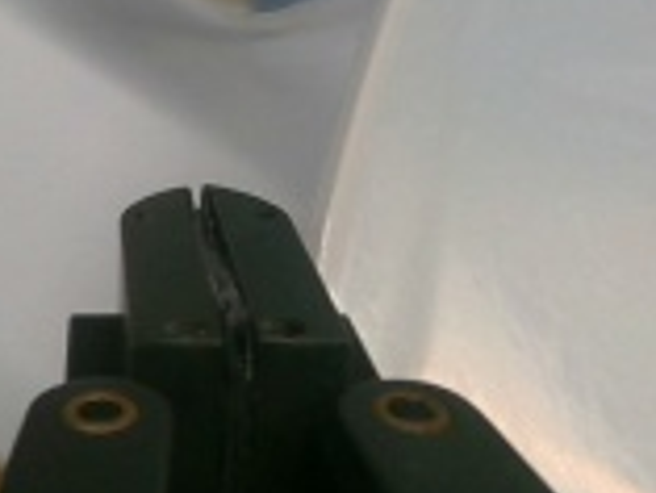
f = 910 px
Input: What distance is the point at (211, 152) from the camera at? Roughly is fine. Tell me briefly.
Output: I'd say 188 mm.
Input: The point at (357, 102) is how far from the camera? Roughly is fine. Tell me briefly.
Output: Roughly 191 mm.
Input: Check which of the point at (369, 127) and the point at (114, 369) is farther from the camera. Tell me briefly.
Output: Looks like the point at (369, 127).
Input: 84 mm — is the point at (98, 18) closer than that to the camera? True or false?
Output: False.
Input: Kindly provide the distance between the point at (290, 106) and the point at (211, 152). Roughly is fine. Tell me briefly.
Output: It comes to 20 mm.
